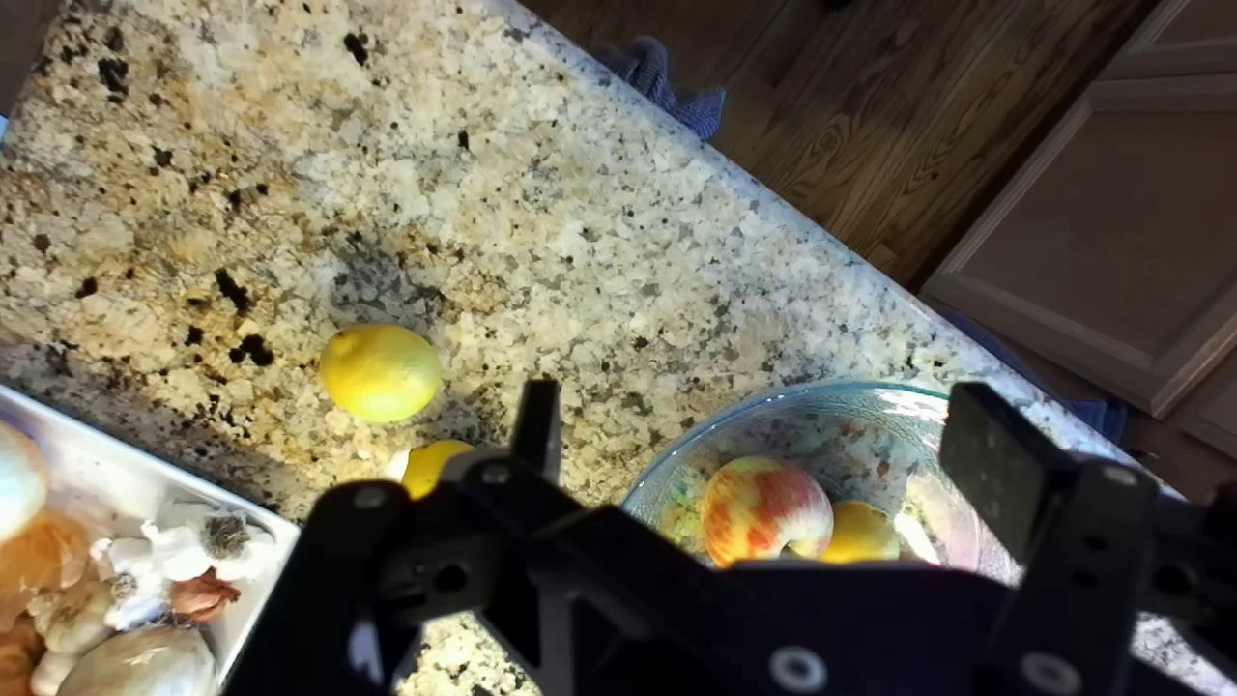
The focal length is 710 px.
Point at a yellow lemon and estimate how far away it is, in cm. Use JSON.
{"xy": [380, 370], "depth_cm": 40.9}
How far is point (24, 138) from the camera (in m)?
0.420
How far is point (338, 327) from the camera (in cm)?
46.3
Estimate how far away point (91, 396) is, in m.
0.472
